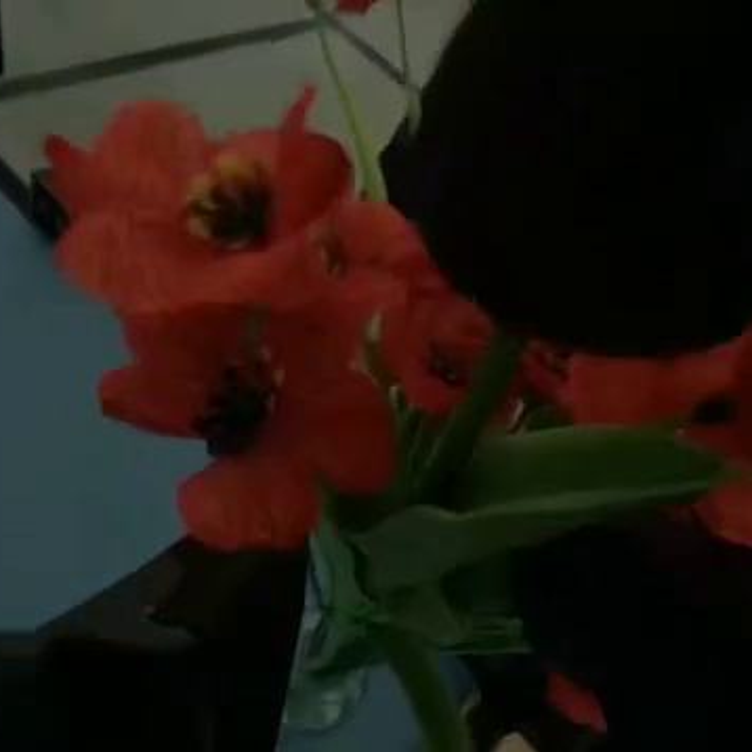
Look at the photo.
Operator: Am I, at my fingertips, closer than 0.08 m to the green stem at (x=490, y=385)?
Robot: yes
